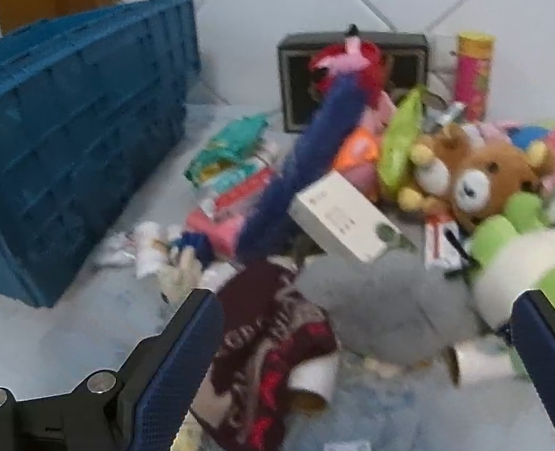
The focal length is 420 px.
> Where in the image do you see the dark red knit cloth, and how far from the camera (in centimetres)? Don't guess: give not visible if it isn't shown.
(x=267, y=346), 37cm
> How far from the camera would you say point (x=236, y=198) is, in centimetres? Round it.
Looks like 52cm.
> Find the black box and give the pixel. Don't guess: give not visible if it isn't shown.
(x=408, y=74)
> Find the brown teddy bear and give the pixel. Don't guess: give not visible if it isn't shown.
(x=472, y=177)
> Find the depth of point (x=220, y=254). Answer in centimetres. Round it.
Approximately 52cm.
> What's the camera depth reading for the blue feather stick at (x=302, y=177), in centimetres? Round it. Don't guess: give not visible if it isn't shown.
The camera is 51cm from the blue feather stick at (x=302, y=177).
